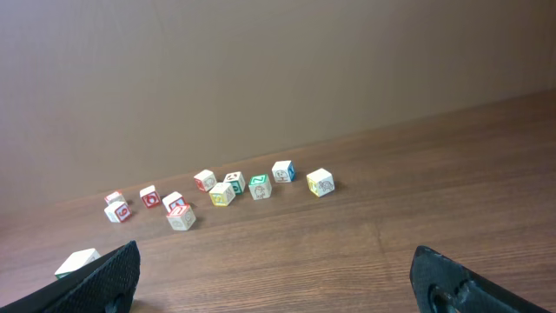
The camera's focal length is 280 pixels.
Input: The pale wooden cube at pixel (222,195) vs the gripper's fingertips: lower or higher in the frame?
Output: Higher.
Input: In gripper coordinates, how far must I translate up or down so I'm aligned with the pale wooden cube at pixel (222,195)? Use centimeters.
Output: 19.1 cm down.
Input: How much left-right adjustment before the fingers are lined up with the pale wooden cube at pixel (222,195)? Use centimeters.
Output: 9.2 cm to the left.
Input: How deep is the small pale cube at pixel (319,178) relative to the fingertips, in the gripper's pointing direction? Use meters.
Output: 0.314 m.
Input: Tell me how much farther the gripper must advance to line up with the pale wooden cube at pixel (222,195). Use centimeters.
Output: 34.0 cm.
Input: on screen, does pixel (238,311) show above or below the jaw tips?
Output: Below.
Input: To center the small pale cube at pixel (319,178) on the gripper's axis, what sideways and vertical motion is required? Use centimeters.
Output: 6.6 cm to the right, 14.3 cm down.
